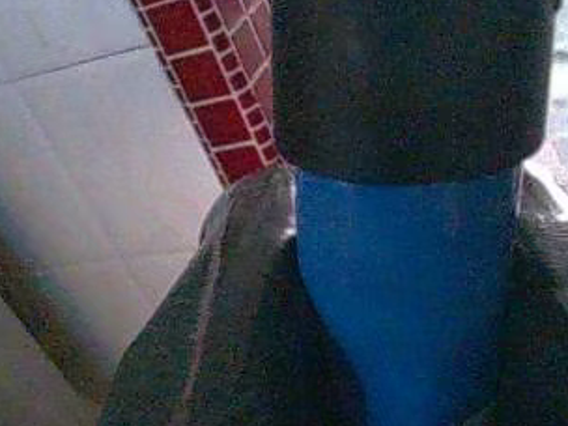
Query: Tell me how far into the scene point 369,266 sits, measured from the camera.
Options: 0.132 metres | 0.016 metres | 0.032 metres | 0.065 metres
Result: 0.065 metres
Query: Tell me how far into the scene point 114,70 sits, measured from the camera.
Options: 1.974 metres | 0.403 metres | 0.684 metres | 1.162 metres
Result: 0.684 metres
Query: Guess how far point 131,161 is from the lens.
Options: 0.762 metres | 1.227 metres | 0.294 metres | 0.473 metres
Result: 0.762 metres
